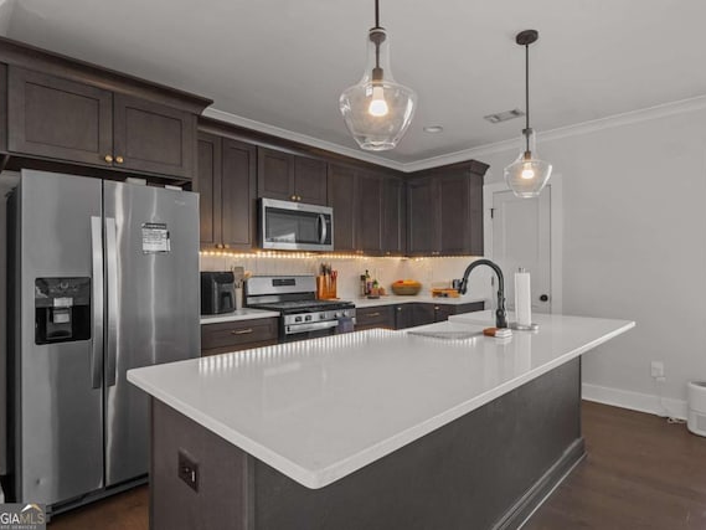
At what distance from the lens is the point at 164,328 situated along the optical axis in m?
2.58

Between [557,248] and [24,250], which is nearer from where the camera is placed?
[24,250]

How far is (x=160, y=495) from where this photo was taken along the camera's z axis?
1.46 meters

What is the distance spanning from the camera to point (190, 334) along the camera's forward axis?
8.86 ft

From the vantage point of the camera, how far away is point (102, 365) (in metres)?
2.34

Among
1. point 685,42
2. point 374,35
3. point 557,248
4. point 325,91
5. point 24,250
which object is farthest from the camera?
point 557,248

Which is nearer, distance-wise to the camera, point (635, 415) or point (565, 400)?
point (565, 400)

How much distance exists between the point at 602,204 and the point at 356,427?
381 centimetres

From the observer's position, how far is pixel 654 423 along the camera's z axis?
3.39 meters

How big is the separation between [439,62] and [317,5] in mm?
949

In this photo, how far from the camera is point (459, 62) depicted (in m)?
2.76

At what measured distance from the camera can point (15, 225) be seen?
2215 millimetres

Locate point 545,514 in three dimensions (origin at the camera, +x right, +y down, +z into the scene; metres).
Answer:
(0.99, 1.28, 2.18)

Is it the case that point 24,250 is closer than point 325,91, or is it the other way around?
point 24,250

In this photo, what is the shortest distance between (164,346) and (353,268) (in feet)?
8.65

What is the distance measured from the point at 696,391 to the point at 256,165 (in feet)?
12.7

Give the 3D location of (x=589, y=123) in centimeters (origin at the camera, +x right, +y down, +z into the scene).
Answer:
(218, -130, 390)

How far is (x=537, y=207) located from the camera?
4259mm

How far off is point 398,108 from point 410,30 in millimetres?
1095

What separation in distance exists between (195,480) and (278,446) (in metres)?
0.56

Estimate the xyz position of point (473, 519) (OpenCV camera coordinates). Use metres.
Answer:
(0.50, 1.06, 1.79)

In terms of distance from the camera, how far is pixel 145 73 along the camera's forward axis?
2.95m

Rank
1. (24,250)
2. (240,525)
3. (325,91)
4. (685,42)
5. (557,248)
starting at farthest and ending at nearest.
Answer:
(557,248) → (325,91) → (685,42) → (24,250) → (240,525)
